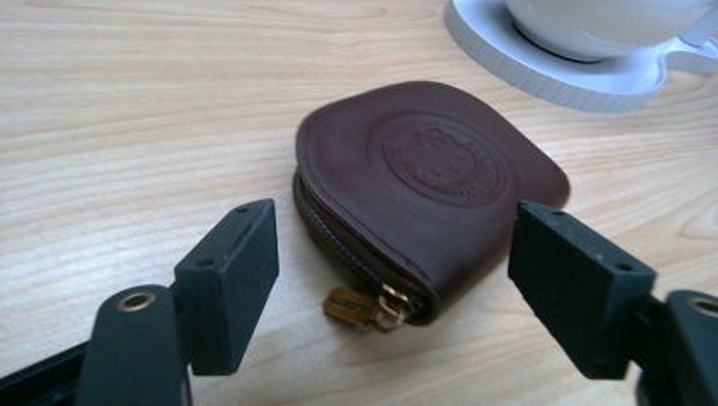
1. Depth comparison between the spot at [676, 65] and the spot at [635, 323]: which is farther?
The spot at [676, 65].
2. How far away from the viewer does the spot at [92, 171] sit in millimeters?
141 millimeters.
3. how far away is the spot at [436, 301] from the camera in this shot
(in millimeters)
107 millimeters.
4. camera to the spot at [327, 329] longer than camera to the spot at [129, 97]? Reply YES or NO.
NO.
5. Determine whether the spot at [33, 22] is located at a distance greater than 70 millimeters from the camera. Reply YES or NO.
YES.
